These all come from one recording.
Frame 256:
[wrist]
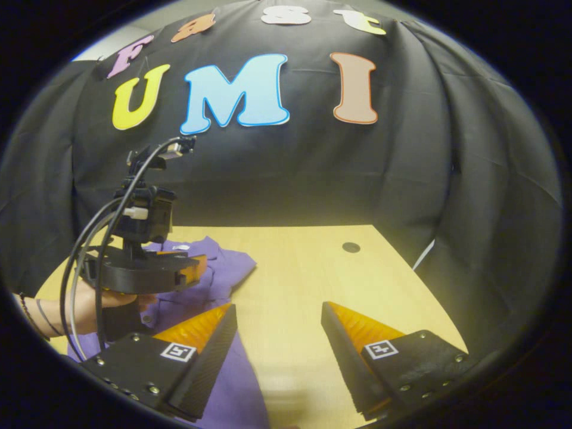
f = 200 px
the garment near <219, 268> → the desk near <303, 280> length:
17.7 cm
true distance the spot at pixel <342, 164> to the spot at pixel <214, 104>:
44.1 cm
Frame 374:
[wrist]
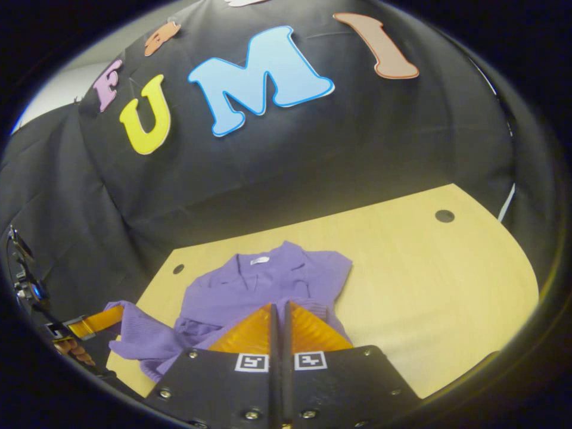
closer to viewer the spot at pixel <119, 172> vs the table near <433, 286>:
the table near <433, 286>
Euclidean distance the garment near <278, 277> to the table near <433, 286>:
30.4 cm
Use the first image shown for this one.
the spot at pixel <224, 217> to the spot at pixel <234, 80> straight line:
50.6 cm
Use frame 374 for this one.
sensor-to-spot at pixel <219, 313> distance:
31.7 cm
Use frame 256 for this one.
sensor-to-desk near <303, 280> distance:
37.4 cm
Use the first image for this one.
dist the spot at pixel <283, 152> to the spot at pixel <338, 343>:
52.7 cm
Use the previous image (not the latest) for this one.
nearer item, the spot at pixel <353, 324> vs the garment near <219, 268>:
the spot at pixel <353, 324>
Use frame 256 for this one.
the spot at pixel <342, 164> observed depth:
54.9 cm
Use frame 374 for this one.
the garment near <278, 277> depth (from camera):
37.7 cm
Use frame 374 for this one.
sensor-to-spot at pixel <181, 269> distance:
57.4 cm
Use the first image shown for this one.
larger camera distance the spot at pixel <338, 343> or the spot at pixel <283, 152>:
the spot at pixel <283, 152>
